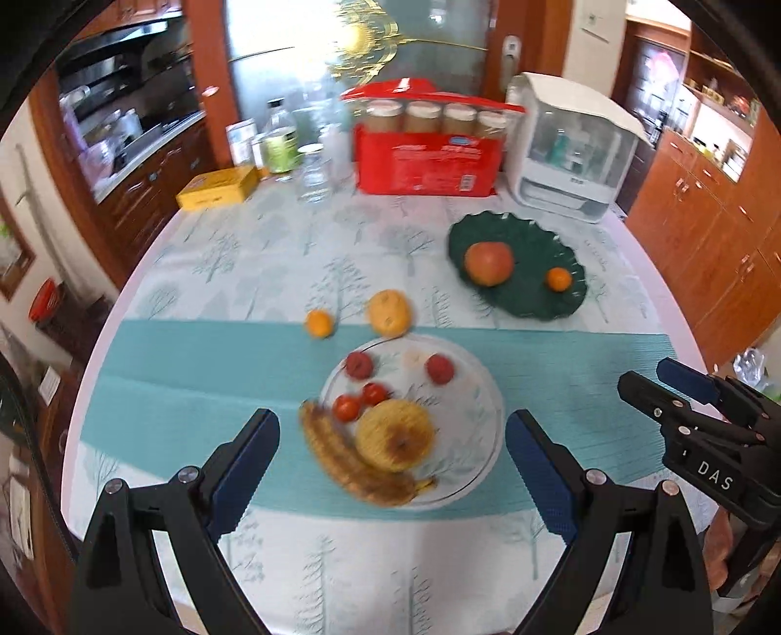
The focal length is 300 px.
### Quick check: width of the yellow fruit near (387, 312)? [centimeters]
Approximately 5.2 centimeters

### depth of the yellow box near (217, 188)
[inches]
Approximately 20.1 inches

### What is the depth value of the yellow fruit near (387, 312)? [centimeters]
Approximately 32.9 centimeters

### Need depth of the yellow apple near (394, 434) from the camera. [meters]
Approximately 0.243 meters

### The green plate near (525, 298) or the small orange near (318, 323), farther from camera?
The green plate

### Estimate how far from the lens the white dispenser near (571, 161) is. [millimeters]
Approximately 448 millimeters

